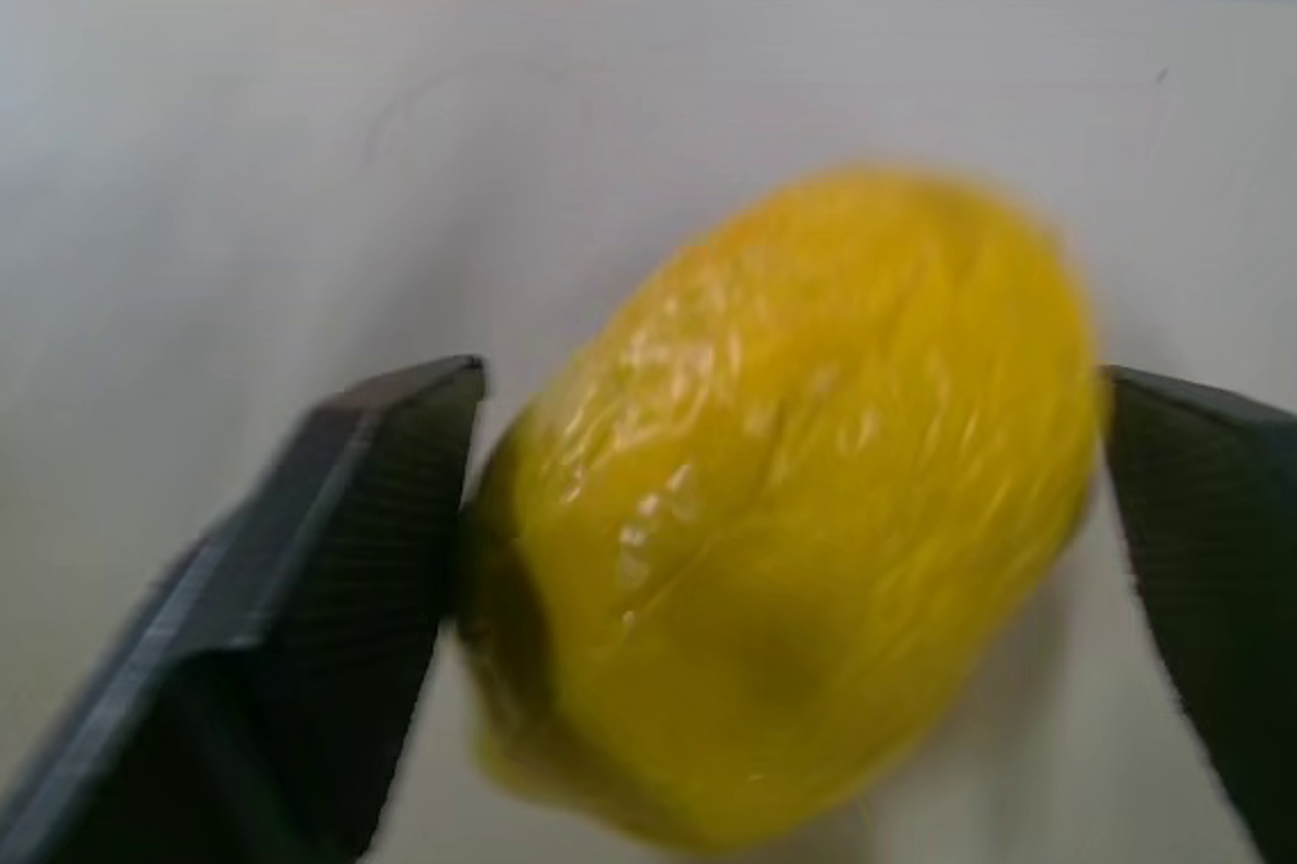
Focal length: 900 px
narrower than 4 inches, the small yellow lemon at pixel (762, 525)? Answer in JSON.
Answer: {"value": true}
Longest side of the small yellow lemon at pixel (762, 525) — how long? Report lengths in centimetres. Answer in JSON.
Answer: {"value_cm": 6.6}
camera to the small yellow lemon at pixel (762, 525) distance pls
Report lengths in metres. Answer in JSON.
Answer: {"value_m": 0.072}
